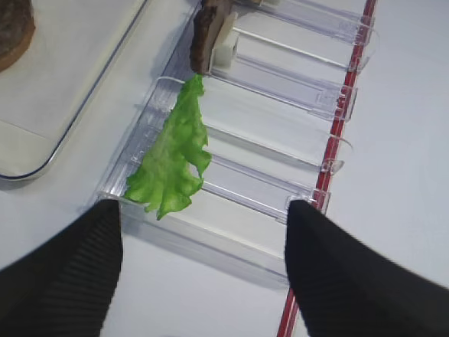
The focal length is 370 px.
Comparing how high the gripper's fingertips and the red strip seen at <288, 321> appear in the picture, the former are higher.
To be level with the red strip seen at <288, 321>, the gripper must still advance 11.3 cm.
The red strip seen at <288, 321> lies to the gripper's right.
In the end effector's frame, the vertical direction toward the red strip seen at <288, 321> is down.
